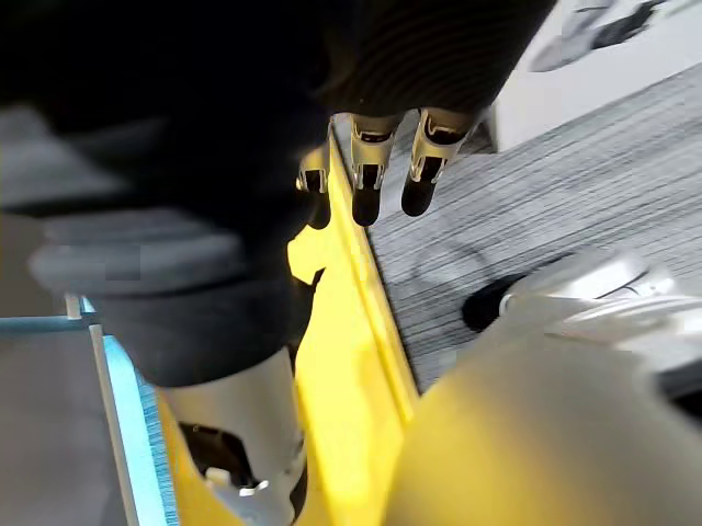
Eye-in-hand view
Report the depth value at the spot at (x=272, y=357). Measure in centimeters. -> 7
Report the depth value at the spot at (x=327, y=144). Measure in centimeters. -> 13
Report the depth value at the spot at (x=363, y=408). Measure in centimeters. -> 42
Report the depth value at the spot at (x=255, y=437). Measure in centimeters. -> 8
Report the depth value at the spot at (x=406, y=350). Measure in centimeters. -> 60
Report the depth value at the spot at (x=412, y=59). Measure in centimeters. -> 7
